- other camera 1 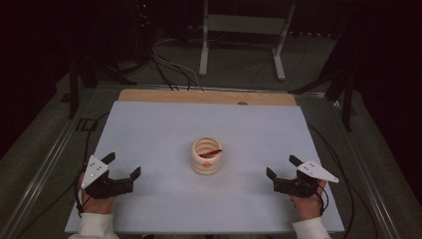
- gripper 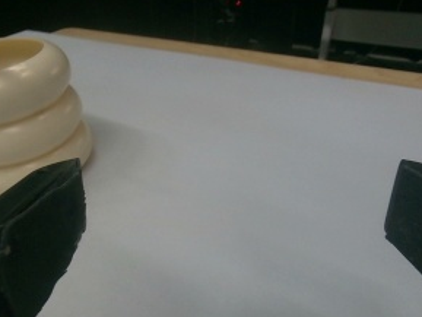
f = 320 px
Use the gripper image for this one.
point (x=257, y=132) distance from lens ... 12.0 inches
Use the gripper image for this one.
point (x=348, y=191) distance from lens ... 9.4 inches
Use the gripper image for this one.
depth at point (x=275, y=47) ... 74.6 inches
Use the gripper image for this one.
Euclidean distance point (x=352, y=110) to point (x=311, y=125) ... 2.1 inches
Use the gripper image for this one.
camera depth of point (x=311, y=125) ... 12.2 inches
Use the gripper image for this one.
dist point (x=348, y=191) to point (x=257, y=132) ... 4.0 inches
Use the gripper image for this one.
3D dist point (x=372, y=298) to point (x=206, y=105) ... 9.4 inches
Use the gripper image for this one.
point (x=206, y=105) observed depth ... 13.7 inches
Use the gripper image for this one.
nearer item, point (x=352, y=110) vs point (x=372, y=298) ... point (x=372, y=298)
